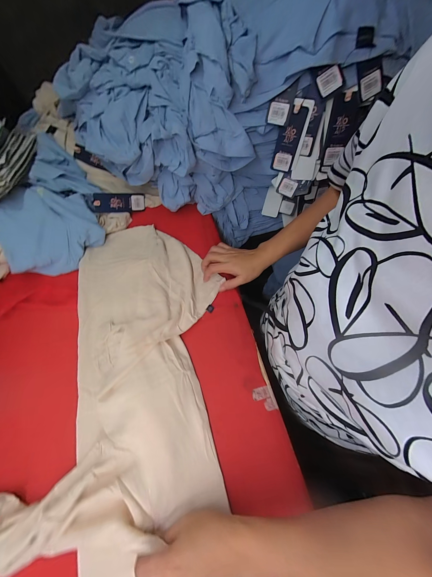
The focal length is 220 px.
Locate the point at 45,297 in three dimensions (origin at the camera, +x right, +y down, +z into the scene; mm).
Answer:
(-348, 19, 456)

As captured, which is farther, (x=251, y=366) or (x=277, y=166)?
(x=277, y=166)

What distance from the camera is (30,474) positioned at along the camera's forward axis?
34.9cm

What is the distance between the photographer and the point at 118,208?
1.810ft

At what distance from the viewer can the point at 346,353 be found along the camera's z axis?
8.64 inches

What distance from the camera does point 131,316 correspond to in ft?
1.42

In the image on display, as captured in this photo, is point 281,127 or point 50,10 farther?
point 50,10

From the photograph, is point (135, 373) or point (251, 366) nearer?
point (135, 373)

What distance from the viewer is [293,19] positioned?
0.35 metres

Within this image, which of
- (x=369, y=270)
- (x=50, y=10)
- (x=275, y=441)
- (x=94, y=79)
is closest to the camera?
(x=369, y=270)

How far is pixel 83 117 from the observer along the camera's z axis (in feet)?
1.53

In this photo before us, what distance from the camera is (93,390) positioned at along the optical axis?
381 millimetres

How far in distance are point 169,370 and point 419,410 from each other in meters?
0.32

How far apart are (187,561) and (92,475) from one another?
0.16 meters

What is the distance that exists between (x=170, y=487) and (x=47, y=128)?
0.78m

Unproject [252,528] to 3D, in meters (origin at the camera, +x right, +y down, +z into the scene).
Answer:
(0.042, 0.278, 0.259)

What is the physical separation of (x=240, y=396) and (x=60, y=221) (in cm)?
50.9

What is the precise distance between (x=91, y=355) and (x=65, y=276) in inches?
7.69

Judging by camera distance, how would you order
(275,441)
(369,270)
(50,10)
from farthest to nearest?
(50,10)
(275,441)
(369,270)

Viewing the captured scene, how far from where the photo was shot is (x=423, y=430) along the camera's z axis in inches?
6.54

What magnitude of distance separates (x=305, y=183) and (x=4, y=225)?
622 mm

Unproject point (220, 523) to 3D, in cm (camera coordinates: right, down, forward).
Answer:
(0.6, 28.1, 26.8)

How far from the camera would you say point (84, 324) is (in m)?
0.43
